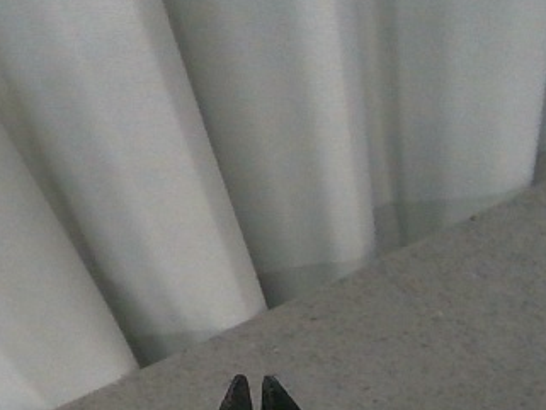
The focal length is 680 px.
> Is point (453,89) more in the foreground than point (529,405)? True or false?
False.
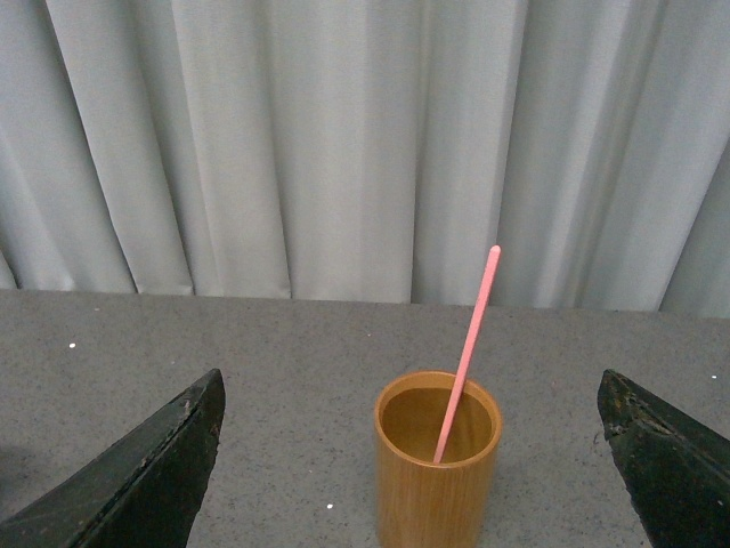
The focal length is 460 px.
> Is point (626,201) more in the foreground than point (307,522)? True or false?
False.
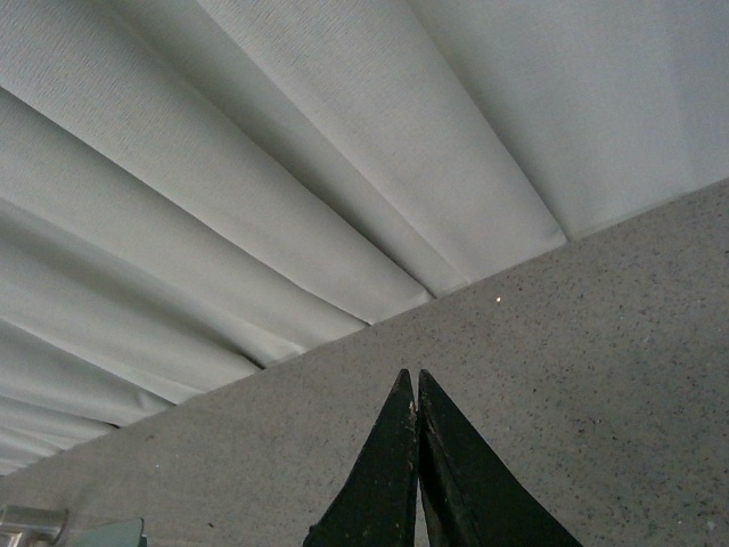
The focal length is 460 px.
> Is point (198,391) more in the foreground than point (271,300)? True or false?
False.
